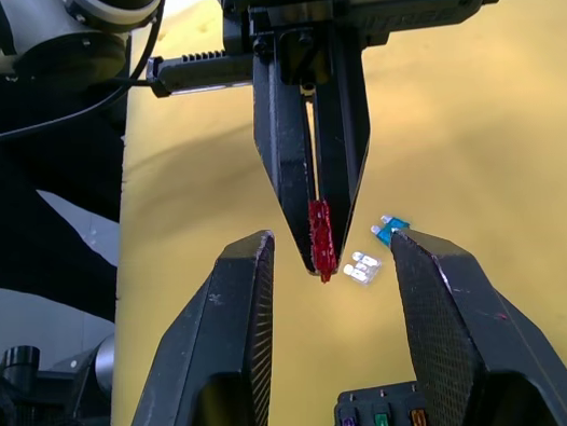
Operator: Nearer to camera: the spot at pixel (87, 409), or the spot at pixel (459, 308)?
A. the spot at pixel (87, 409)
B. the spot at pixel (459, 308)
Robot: B.
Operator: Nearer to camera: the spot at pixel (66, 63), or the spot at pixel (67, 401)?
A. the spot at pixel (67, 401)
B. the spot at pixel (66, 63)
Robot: B.
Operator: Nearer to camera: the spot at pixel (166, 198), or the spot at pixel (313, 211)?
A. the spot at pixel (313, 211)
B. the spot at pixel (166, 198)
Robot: A.
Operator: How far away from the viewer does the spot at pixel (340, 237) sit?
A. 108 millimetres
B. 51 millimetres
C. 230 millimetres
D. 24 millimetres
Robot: A.
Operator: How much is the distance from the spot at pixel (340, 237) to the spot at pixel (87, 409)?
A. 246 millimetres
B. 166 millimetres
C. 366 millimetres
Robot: C.
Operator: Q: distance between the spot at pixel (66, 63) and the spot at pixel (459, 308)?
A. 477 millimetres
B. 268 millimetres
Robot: B.
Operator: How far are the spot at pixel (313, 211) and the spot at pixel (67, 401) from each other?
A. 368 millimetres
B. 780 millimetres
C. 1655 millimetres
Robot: A.
